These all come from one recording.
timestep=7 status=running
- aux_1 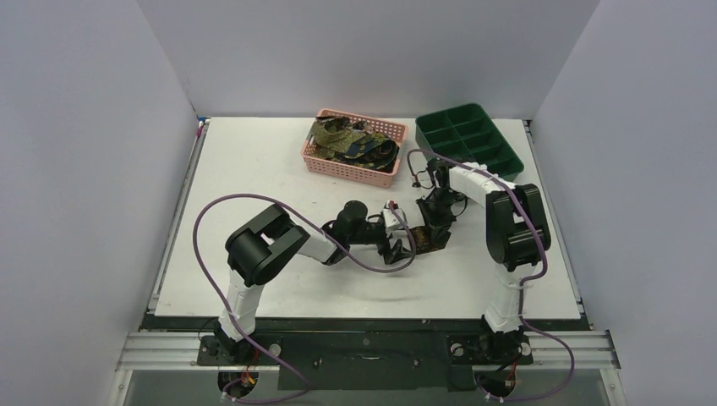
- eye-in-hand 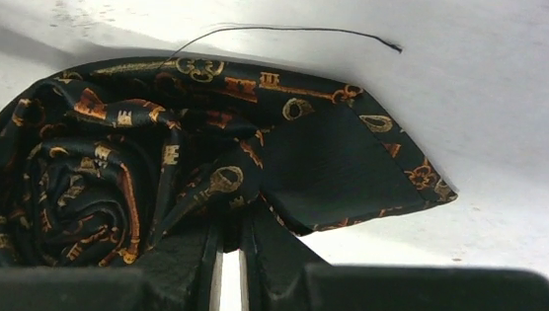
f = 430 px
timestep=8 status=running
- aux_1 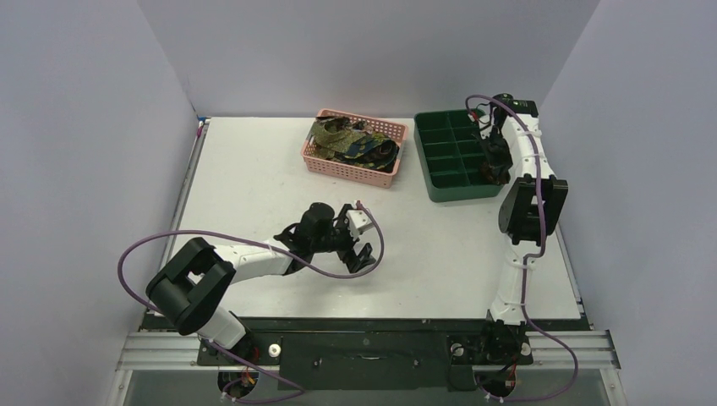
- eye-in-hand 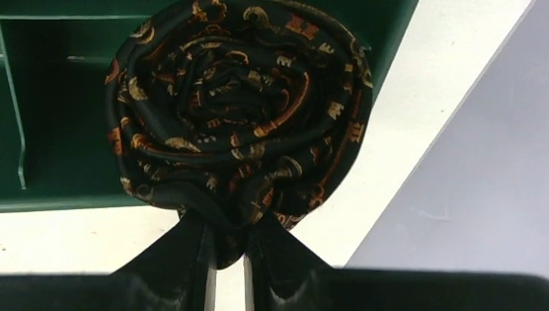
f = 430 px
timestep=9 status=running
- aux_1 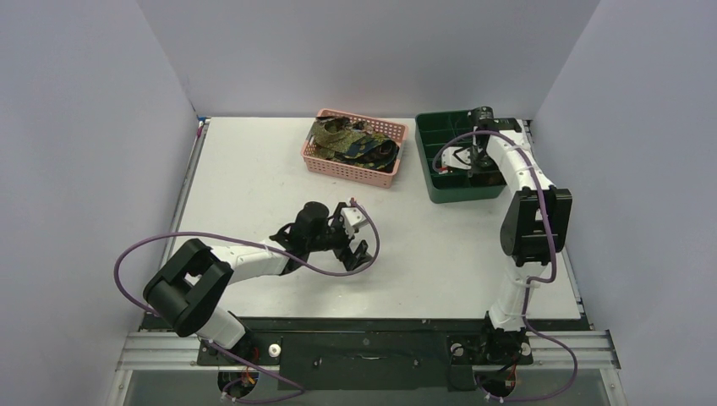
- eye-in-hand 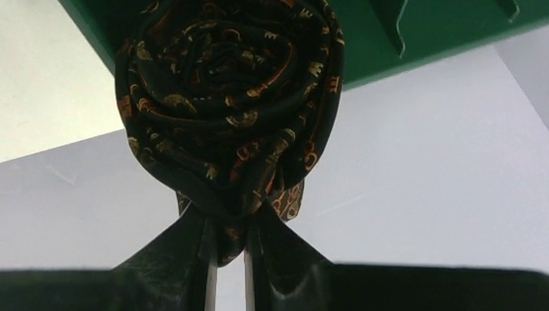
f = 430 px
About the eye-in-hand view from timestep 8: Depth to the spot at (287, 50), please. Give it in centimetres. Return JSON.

{"answer_cm": 13.0}

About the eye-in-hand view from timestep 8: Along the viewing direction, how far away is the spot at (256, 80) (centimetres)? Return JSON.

{"answer_cm": 12.9}

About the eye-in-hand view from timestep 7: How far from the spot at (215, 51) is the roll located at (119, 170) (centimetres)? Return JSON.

{"answer_cm": 4.5}

